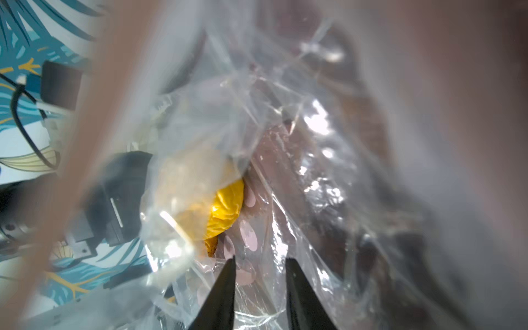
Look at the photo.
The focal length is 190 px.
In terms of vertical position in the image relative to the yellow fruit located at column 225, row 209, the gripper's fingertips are further down.
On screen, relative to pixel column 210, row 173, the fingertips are lower.
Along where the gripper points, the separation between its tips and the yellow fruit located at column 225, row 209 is 0.043m.
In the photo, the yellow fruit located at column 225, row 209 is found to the left of the gripper.
